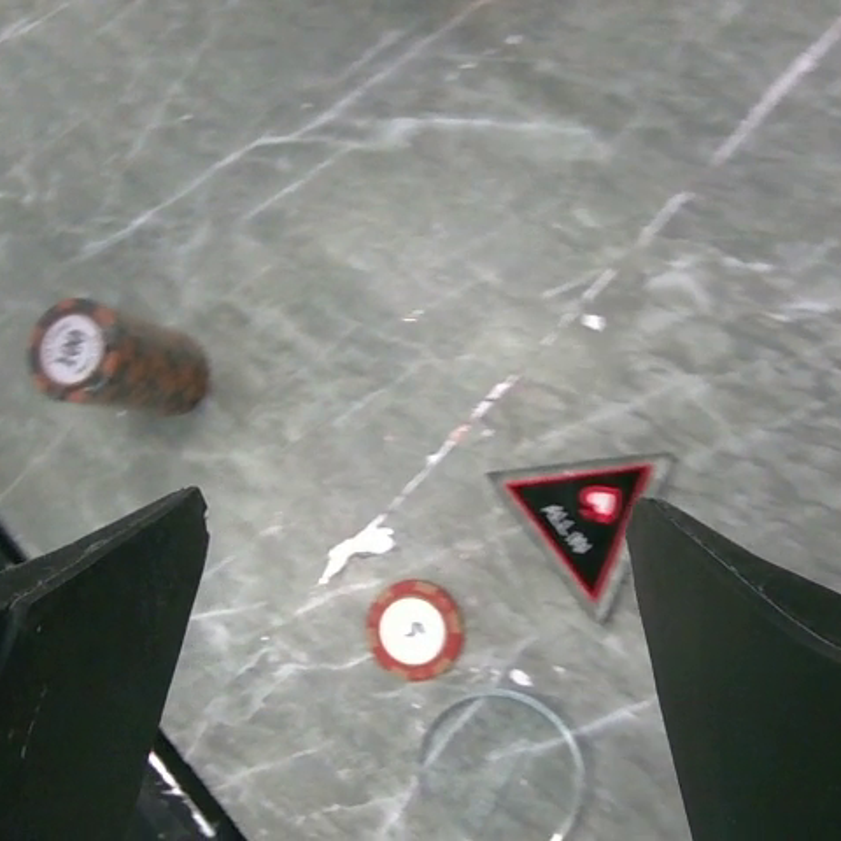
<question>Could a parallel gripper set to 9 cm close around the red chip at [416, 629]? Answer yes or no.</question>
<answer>Yes</answer>
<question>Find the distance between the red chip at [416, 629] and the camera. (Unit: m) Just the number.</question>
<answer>0.306</answer>
